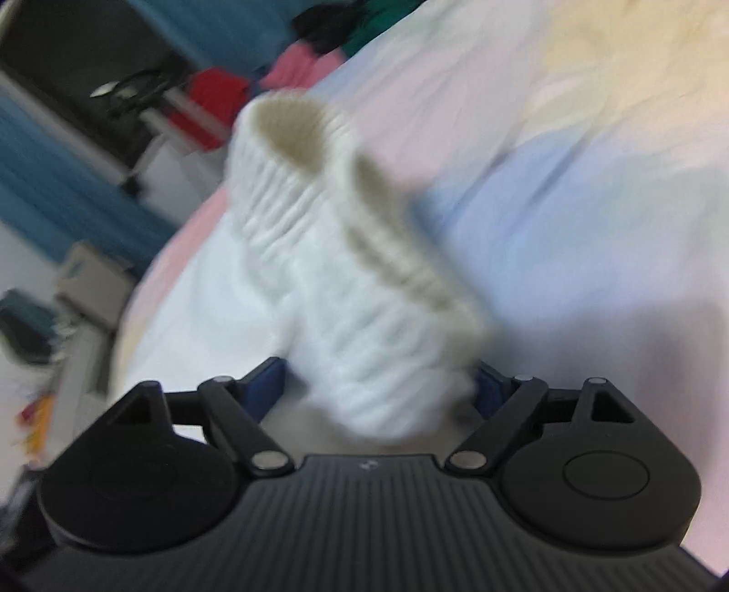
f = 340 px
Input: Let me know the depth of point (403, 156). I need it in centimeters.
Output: 27.8 centimeters.
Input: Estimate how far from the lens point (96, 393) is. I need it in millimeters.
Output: 1074 millimeters.
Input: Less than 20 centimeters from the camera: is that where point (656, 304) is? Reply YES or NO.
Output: YES.
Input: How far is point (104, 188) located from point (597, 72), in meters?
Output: 1.987 meters.
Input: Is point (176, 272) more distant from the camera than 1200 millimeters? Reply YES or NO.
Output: NO.
